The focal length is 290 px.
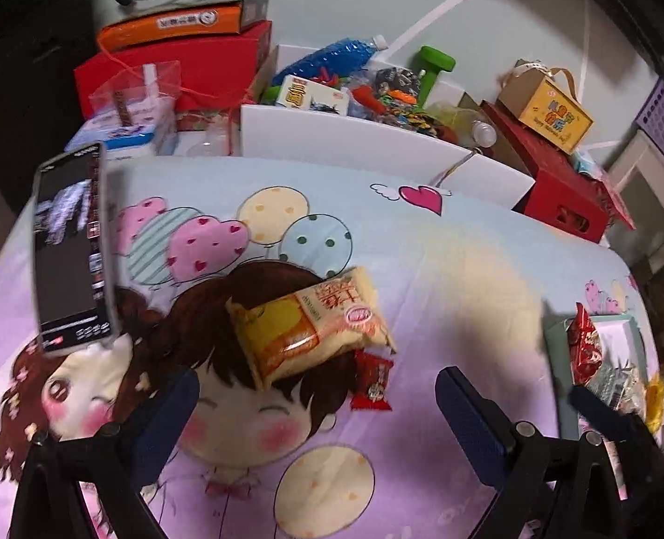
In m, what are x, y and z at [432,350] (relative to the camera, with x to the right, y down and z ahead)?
(0.076, 0.060, 0.199)

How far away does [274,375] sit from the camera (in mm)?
143

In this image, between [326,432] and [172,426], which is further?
[326,432]

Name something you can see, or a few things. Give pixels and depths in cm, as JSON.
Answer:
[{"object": "yellow snack packet", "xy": [312, 324], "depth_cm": 15.2}, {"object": "teal tray", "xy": [555, 336], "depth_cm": 22.2}, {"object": "small red candy", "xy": [373, 380], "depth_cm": 16.8}, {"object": "cartoon bedsheet", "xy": [457, 266], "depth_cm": 24.9}, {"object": "phone", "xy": [72, 247], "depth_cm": 14.1}]

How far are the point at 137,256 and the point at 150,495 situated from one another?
17.3cm

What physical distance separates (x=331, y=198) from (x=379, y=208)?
47 millimetres

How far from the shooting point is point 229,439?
5.39 inches

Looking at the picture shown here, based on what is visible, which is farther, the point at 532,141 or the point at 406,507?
the point at 532,141

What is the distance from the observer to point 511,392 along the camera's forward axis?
0.195 m

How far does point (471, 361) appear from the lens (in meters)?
0.202

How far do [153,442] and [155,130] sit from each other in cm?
35.3

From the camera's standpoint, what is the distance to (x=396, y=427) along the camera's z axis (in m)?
0.164

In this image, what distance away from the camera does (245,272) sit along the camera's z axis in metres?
0.199

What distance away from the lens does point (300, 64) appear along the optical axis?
1.374ft

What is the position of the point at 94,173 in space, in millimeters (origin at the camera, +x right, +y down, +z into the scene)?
(-179, -78, 154)

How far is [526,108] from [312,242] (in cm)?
55.5

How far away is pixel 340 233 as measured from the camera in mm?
236

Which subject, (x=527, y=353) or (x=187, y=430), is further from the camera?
(x=527, y=353)
